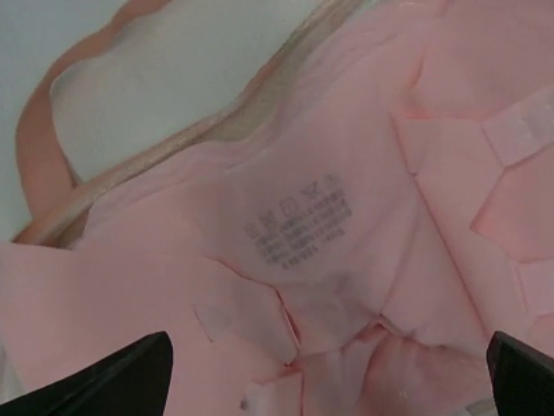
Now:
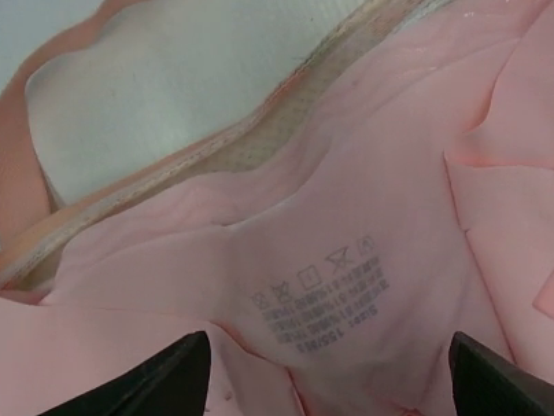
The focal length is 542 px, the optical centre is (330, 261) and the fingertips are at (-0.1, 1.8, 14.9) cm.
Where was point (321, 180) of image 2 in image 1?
[293, 128]
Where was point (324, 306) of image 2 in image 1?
[301, 228]
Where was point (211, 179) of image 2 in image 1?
[208, 146]
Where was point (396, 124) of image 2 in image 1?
[351, 87]
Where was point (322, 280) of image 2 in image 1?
[299, 208]
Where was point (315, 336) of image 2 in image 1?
[295, 253]
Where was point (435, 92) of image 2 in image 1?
[379, 62]
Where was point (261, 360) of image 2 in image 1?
[253, 283]
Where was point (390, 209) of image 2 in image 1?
[349, 150]
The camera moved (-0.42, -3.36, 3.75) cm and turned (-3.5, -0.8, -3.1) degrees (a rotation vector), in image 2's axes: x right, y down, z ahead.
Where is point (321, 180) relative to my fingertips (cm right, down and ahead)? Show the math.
Same point in image 1: (293, 128)
Lens distortion: small
Corrected for the turn = (293, 128) rotated by (3.5, 0.8, 3.1) degrees = (308, 91)
Parallax in y = 91 - 180 = -89 px
Pixels from centre = 91 - 261 = -170 px
Depth = (focal length × move down - pixels from centre × move ahead) / parallax = (542 × (-3.36) - (-170) × 3.75) / (-89) = (-1821.12 - (-637.5)) / (-89) = -1183.62 / (-89) = 13.3 cm
Right of the camera = (x - centre x) × depth / focal length = (321 - 330) × 13.3 / 542 = -0.2 cm
Down from the camera = (y - centre y) × depth / focal length = (180 - 261) × 13.3 / 542 = -2.0 cm
Offset = (right, down, depth) - fingertips = (-0.2, -2.0, 13.3) - (-0.1, 1.8, 14.9) = (-0.1, -3.8, -1.6) cm
Is that point where the fingertips would close? no
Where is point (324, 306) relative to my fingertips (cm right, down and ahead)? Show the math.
Same point in image 1: (301, 228)
Lens distortion: small
Corrected for the turn = (301, 228) rotated by (3.5, 0.8, 3.1) degrees = (311, 193)
Parallax in y = 193 - 306 = -113 px
Pixels from centre = 193 - 261 = -68 px
Depth = (focal length × move down - pixels from centre × move ahead) / parallax = (542 × (-3.36) - (-68) × 3.75) / (-113) = (-1821.12 - (-255)) / (-113) = -1566.12 / (-113) = 13.9 cm
Right of the camera = (x - centre x) × depth / focal length = (324 - 330) × 13.9 / 542 = -0.2 cm
Down from the camera = (y - centre y) × depth / focal length = (306 - 261) × 13.9 / 542 = 1.2 cm
Offset = (right, down, depth) - fingertips = (-0.2, 1.2, 13.9) - (-0.1, 1.8, 14.9) = (-0.1, -0.6, -1.0) cm
Is that point where the fingertips would close? maybe
